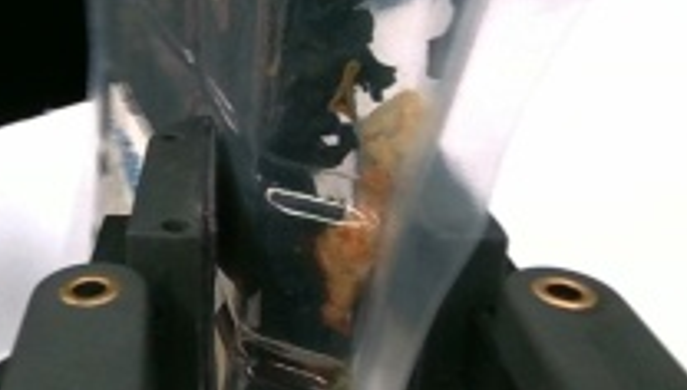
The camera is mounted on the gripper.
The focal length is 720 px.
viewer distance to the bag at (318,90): 0.09 metres
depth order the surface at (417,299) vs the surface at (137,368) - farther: the surface at (417,299)
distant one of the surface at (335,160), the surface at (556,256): the surface at (556,256)
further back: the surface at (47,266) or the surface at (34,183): the surface at (34,183)
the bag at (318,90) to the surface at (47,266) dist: 0.26 metres
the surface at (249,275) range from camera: 0.09 metres
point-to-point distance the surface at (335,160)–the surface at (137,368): 0.04 metres
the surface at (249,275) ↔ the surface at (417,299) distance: 0.02 metres
